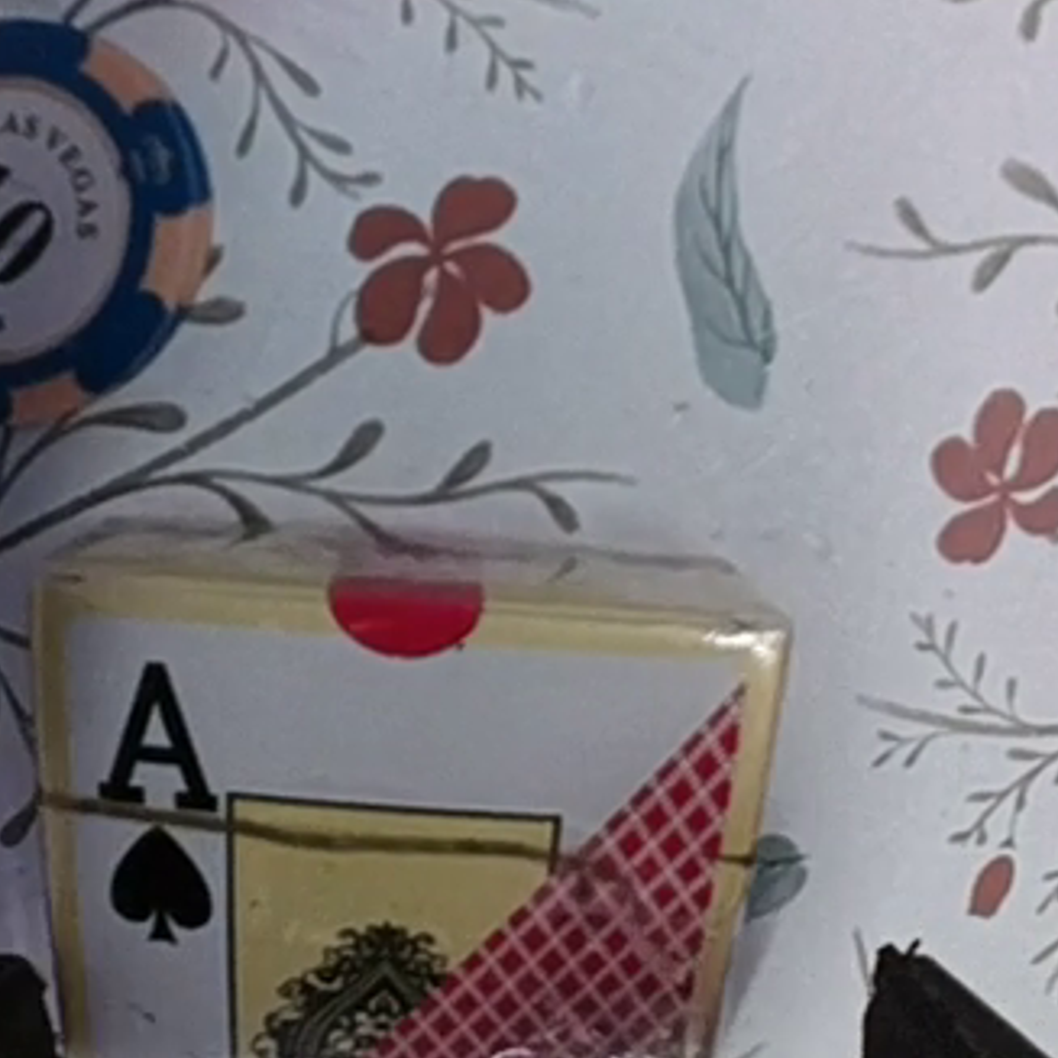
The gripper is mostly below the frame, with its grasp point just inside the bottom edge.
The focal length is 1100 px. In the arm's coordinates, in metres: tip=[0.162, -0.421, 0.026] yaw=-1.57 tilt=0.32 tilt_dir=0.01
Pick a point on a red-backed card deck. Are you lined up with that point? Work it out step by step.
Red-backed card deck: at (406, 823)
Spot straight below the gripper: (459, 1024)
Gap right in the image ≈ -0.004 m
Gap up in the image ≈ 0.022 m
Image right, in the arm's axes = (cos(yaw), sin(yaw)) = (cos(-1.57), sin(-1.57)) = (0.001, -1.000)
Image up, in the arm's axes = (-sin(yaw), cos(yaw)) = (1.000, 0.001)
Move = gap right × image right + gap up × image up = -0.004 × (0.001, -1.000) + 0.022 × (1.000, 0.001) = (0.022, 0.004) m
New position = tip + move = (0.162, -0.421) + (0.022, 0.004) = (0.184, -0.417) m
Distance to move = √(0.022² + 0.004²) = 0.022 m
Lined up (within 0.02 m)? 0.022 ≥ 0.02, so no
